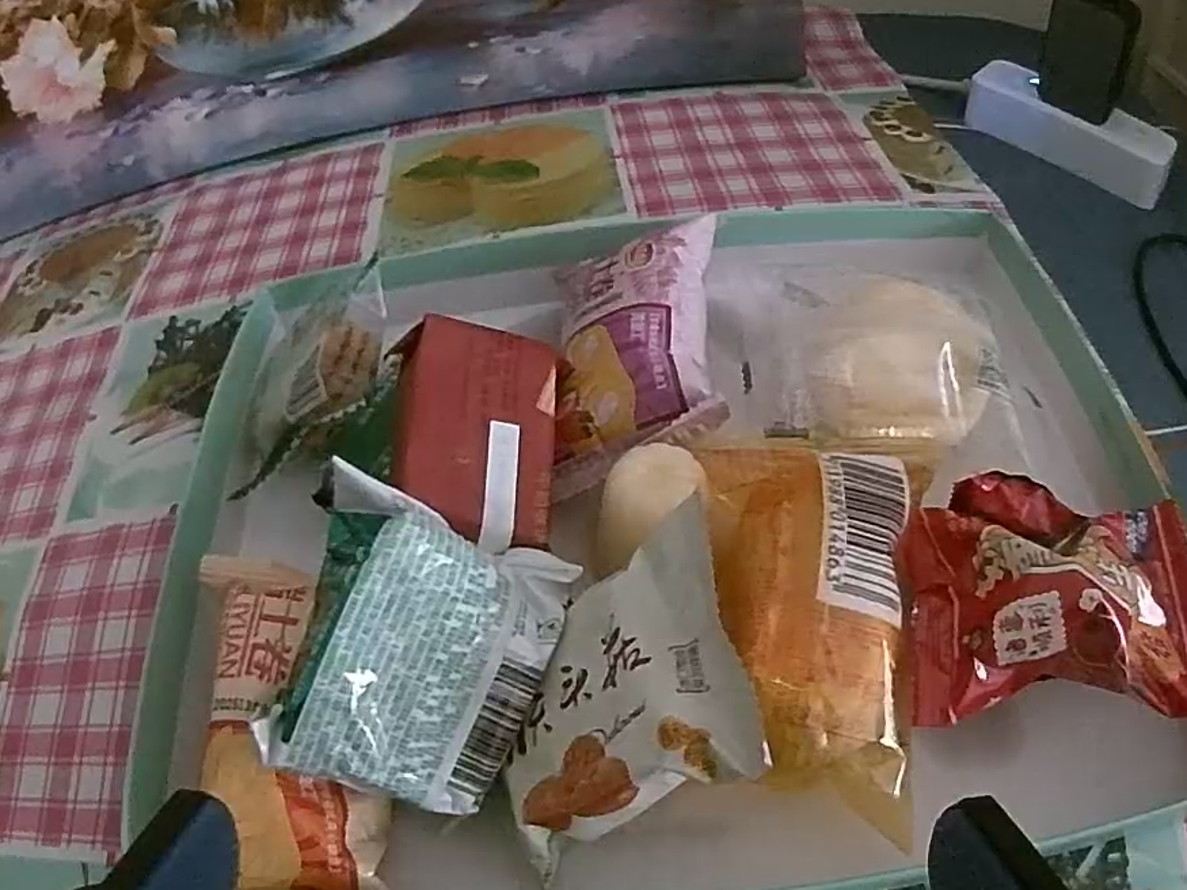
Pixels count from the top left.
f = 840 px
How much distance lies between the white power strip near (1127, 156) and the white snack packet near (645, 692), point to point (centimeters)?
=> 37.6 cm
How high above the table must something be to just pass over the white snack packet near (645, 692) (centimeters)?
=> 5.8 cm
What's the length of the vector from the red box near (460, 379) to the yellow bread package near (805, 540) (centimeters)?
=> 10.0 cm
